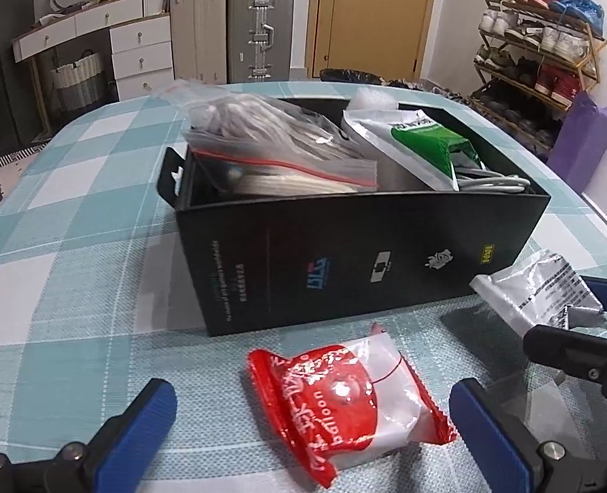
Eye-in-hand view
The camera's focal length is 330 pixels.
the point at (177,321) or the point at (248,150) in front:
The point at (248,150)
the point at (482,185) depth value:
0.142 metres
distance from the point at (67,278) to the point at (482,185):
0.242 metres
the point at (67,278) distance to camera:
0.166 metres
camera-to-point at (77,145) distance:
0.316 metres
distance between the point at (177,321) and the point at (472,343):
0.154 metres
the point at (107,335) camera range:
0.140 metres
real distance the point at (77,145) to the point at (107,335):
0.303 metres
